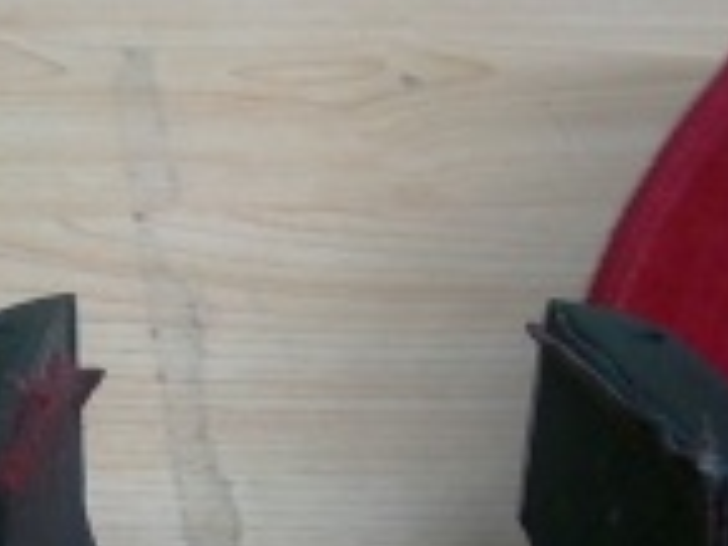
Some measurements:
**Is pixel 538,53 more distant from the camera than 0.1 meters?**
yes

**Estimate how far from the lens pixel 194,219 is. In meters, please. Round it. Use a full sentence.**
The estimated depth of pixel 194,219 from the camera is 0.21 meters.

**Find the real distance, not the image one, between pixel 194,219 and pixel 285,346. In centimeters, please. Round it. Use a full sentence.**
The direct distance between pixel 194,219 and pixel 285,346 works out to 4 centimeters.

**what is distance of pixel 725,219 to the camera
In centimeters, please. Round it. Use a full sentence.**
From the lens, pixel 725,219 is about 15 centimeters away.

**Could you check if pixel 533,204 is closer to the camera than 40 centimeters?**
yes

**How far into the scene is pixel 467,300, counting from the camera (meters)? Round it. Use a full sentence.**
Pixel 467,300 lies at roughly 0.21 meters from the camera.

